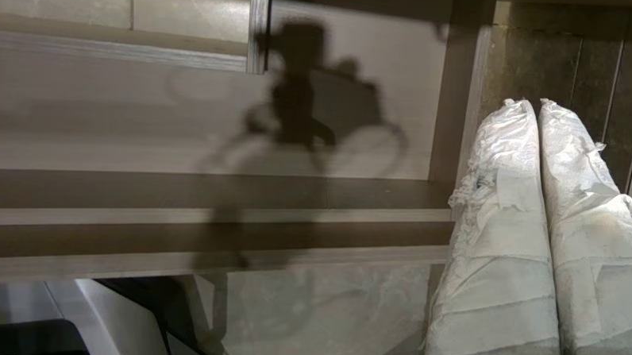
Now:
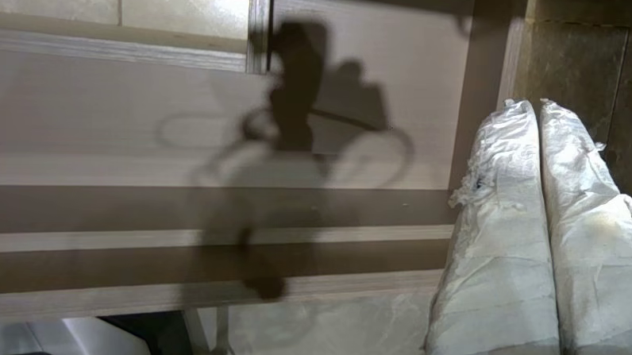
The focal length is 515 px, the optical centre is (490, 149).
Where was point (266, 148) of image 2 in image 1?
[269, 140]
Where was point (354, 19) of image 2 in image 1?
[344, 25]
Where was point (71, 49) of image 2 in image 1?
[101, 52]
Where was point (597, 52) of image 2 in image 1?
[559, 57]
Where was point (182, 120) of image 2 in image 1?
[190, 114]
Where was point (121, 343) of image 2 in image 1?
[132, 313]
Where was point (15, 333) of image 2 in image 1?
[39, 300]
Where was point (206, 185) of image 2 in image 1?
[214, 172]
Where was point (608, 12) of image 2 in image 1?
[568, 21]
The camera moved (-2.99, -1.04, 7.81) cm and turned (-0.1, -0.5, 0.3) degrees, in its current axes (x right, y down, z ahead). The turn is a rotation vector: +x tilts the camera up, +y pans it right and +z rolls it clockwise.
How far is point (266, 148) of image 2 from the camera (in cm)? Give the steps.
In image 1: (269, 140)
Lens distortion: small
With the camera's turn undone = (269, 140) rotated by (0.1, 0.5, -0.3) degrees = (274, 140)
Shift in x = 274 - 266 = 8 px, too small to triangulate
Estimated depth ~ 59.5 cm
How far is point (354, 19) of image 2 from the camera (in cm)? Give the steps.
In image 1: (344, 25)
Lens distortion: small
With the camera's turn undone = (344, 25) rotated by (0.1, 0.5, -0.3) degrees = (348, 25)
Shift in x = 348 - 354 = -6 px, too small to triangulate
Estimated depth ~ 59.3 cm
